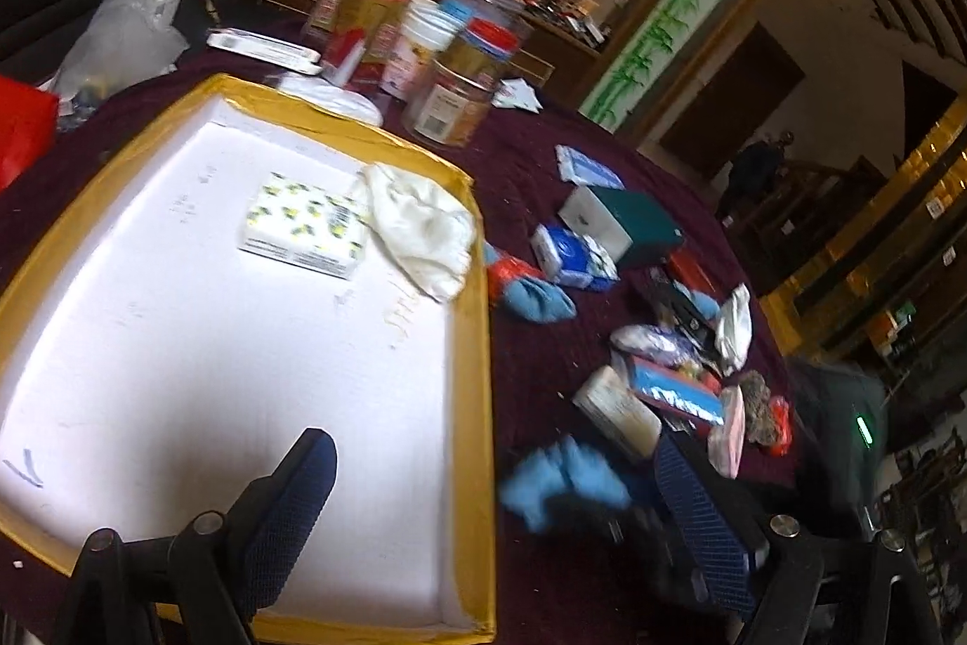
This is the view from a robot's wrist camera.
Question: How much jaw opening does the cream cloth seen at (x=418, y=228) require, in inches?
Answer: It's about 2.4 inches across.

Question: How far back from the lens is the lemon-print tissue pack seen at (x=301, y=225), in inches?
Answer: Roughly 8.9 inches from the viewpoint.

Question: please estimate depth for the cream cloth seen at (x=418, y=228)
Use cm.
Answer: It's roughly 27.7 centimetres from the lens.

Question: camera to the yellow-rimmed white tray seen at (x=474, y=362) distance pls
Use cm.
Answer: 22.7 centimetres, roughly.

